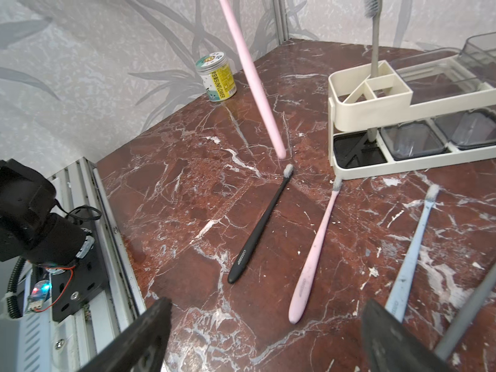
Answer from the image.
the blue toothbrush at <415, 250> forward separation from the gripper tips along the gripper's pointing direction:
0.110m.
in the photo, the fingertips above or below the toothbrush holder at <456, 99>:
Below.
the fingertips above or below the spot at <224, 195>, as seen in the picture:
Below.
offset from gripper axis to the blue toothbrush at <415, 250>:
Right: 0.160m / down: 0.068m.
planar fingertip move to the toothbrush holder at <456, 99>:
Right: 0.201m / up: 0.067m.
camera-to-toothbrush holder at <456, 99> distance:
0.220m.
